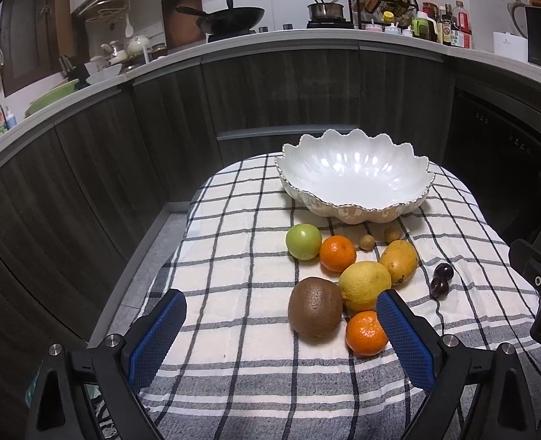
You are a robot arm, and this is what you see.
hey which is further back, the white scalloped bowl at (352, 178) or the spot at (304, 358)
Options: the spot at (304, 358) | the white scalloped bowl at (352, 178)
the white scalloped bowl at (352, 178)
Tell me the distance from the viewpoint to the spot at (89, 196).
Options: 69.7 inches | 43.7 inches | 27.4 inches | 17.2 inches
27.4 inches
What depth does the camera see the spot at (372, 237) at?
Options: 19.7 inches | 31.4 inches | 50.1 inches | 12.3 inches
12.3 inches
